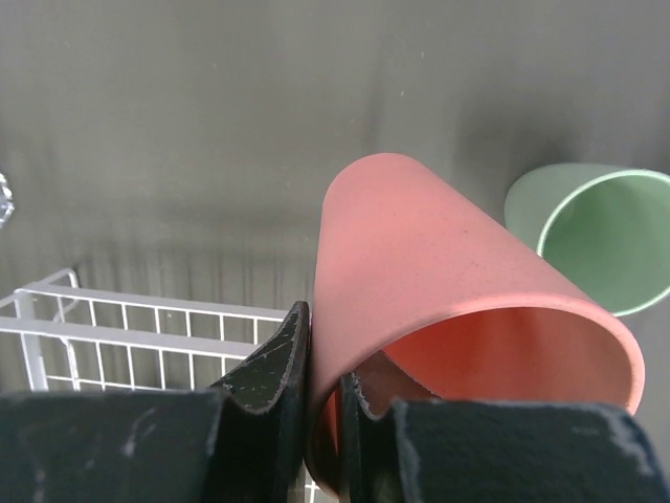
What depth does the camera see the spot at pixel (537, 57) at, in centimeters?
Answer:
~27.1 centimeters
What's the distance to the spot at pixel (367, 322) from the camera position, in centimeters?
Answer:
~9.0 centimeters
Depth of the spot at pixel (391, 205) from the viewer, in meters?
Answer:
~0.133 meters
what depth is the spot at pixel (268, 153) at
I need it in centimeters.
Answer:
~30.9 centimeters
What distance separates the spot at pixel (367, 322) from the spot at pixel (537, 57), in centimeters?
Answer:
~26.7 centimeters
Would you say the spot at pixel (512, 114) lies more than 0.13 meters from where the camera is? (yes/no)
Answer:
Yes
